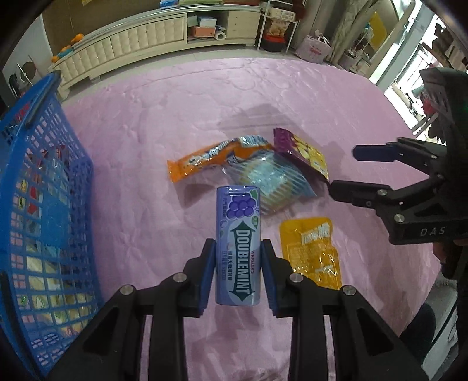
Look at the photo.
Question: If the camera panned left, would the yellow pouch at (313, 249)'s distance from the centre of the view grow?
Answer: Yes

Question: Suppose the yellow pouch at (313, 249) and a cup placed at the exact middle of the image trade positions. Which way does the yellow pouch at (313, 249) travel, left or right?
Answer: Left

